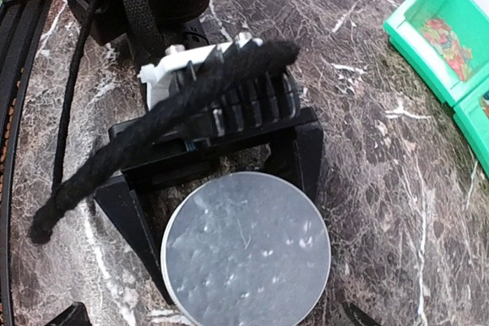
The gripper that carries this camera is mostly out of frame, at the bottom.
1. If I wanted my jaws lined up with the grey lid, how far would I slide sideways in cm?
right 1.6 cm
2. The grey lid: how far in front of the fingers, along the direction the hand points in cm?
3.9 cm
